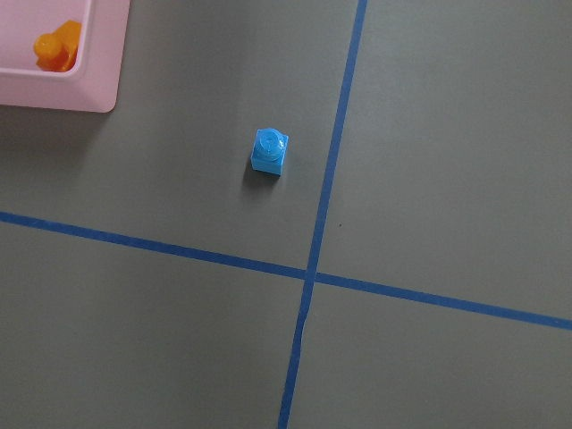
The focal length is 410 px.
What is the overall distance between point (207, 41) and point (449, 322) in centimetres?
39.0

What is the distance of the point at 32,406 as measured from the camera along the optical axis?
389 mm

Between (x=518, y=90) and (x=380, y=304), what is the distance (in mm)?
282

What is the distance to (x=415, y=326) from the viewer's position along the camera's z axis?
1.357 feet

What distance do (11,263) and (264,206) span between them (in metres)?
0.256

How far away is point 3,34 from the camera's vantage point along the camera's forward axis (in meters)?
0.441

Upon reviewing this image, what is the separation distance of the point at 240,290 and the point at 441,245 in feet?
0.693

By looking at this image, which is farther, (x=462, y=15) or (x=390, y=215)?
(x=462, y=15)

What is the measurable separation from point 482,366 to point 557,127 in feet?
0.887

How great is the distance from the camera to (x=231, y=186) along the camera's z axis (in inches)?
16.86

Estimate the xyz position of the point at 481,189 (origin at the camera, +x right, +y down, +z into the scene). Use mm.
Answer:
(205, -25, 437)

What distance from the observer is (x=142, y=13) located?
453mm

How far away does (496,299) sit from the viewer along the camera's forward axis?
421 mm

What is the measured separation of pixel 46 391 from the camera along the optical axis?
0.391 meters

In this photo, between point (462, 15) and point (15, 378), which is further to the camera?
point (462, 15)

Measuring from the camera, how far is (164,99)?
1.441 feet

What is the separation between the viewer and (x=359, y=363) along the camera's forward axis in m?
0.406

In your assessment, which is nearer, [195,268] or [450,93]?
[195,268]

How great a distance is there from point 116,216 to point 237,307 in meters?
0.153

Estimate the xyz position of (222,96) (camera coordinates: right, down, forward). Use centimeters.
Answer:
(-6.9, -12.5, 44.3)

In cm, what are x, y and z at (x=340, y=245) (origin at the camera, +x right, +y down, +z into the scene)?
(5.4, 3.3, 42.3)
